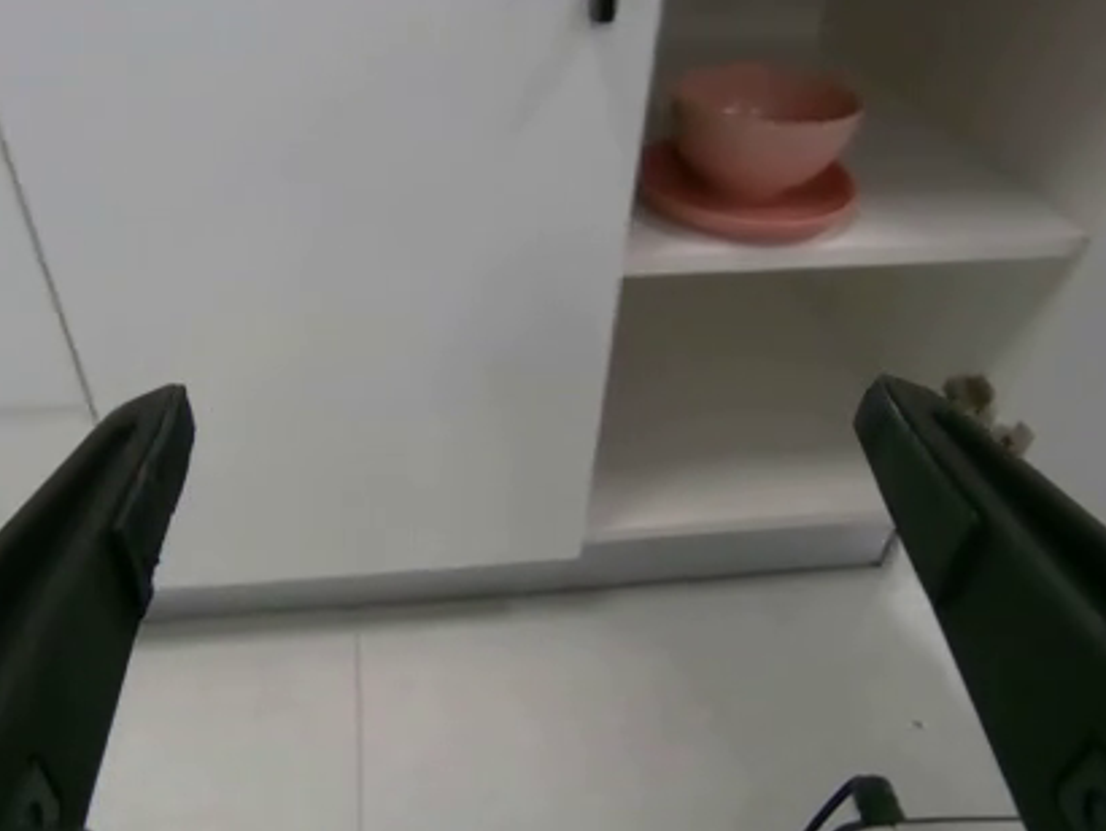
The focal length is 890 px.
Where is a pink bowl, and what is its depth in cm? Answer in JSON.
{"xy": [770, 152], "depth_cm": 64.5}
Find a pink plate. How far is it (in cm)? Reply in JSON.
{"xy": [810, 209], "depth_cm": 66.5}
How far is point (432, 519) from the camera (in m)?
0.758
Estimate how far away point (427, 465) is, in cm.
71.8
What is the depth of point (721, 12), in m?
1.017
